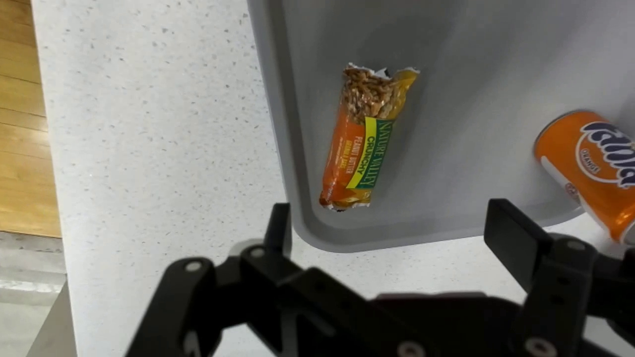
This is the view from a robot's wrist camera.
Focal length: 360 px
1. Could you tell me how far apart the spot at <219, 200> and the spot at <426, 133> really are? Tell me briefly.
The distance of the spot at <219, 200> from the spot at <426, 133> is about 18.9 centimeters.
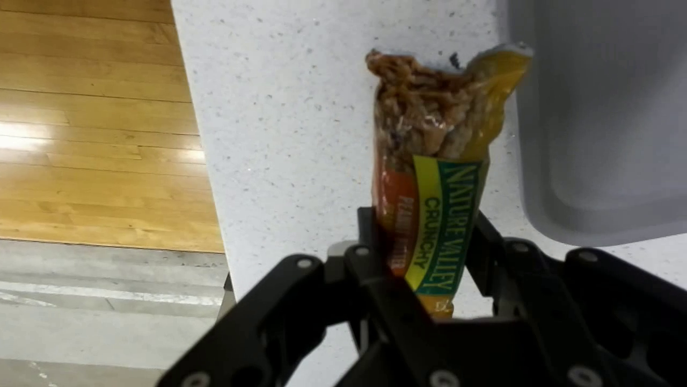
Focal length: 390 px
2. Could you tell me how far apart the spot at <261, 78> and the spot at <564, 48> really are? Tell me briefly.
The distance of the spot at <261, 78> from the spot at <564, 48> is about 15.0 centimeters.
